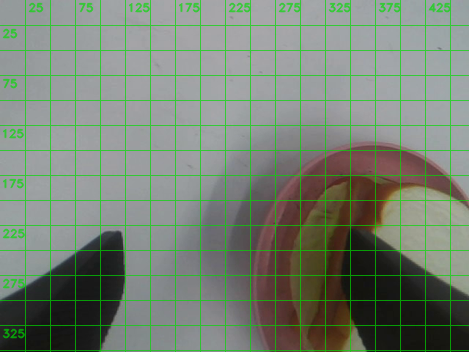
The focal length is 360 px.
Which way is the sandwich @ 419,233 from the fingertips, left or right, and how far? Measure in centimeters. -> 13.5 cm right
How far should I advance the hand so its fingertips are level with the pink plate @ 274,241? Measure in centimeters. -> around 13.4 cm
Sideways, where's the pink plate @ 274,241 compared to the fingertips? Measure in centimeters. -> 3.3 cm right
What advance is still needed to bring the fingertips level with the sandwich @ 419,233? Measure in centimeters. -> around 12.5 cm
